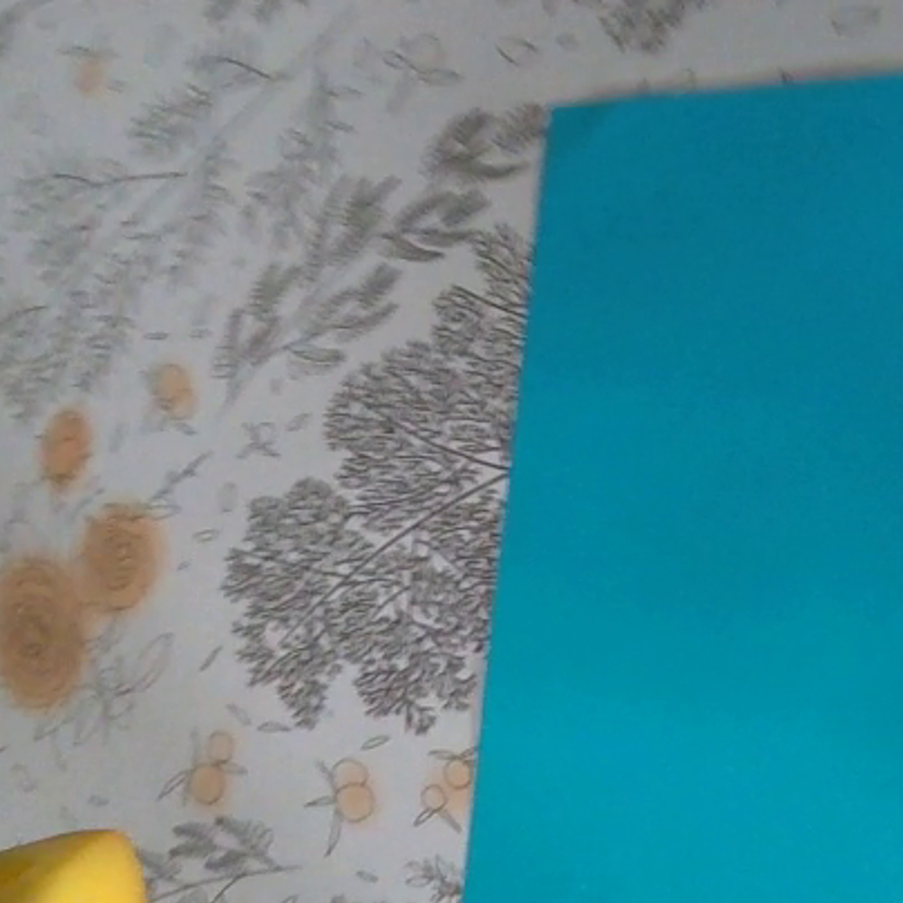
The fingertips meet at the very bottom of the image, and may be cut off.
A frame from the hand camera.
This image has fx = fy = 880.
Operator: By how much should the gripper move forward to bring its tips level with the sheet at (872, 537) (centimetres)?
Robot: 7.6 cm
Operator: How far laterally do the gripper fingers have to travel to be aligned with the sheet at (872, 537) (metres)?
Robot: Right: 0.060 m
